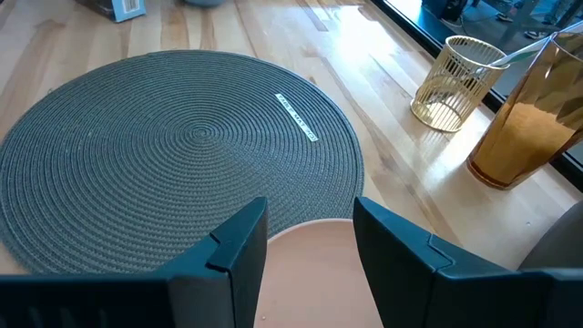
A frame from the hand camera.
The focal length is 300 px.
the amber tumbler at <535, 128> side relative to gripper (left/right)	right
